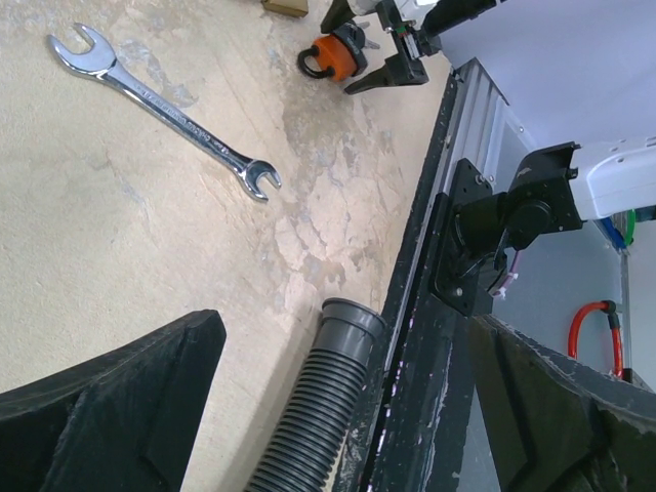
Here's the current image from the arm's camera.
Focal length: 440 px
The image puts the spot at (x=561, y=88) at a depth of 64 cm.
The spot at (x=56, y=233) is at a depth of 27 cm.
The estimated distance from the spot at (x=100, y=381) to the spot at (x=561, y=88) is 73 cm.
